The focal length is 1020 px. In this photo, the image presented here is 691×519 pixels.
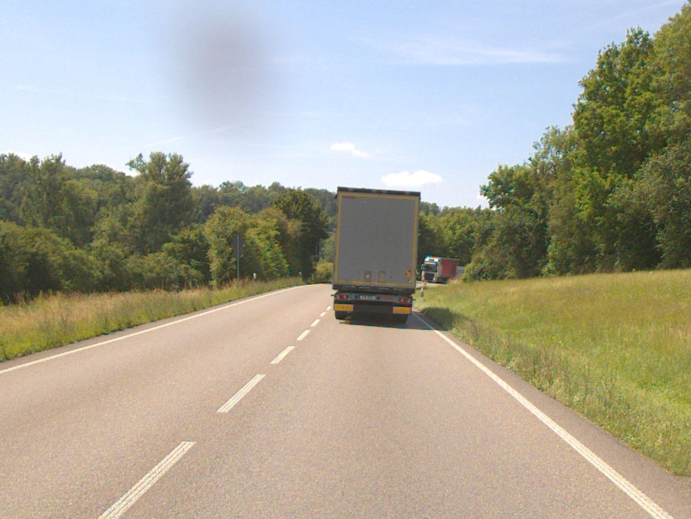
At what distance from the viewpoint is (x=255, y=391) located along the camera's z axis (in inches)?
500

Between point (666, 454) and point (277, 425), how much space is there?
3.69 m

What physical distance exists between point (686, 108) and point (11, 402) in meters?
62.1

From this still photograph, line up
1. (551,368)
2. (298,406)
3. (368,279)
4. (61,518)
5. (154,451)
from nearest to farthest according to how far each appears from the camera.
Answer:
(61,518) → (154,451) → (298,406) → (551,368) → (368,279)

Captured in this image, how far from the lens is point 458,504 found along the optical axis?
22.0ft

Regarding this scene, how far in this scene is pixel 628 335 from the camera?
864 inches

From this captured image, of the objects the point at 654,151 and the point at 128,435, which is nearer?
the point at 128,435

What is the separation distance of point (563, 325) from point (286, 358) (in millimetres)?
13204

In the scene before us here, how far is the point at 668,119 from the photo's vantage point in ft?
221

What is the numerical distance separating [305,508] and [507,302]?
36016mm

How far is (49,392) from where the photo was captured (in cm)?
1223

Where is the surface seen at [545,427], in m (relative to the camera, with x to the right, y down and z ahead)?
(2.02, 1.62, 10.18)

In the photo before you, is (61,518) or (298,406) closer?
(61,518)

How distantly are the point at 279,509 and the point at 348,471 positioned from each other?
4.26ft

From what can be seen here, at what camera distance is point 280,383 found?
540 inches

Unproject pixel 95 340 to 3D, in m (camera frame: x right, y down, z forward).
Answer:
(-4.85, 1.51, 20.24)

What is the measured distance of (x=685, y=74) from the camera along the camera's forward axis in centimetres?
7179

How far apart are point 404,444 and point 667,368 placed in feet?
29.7

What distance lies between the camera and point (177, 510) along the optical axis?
21.2 ft

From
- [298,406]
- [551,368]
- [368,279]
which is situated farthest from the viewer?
[368,279]

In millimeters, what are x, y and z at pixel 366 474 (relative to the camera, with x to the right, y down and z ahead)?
(164, 1548, 7704)

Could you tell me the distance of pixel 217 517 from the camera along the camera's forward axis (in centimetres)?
637
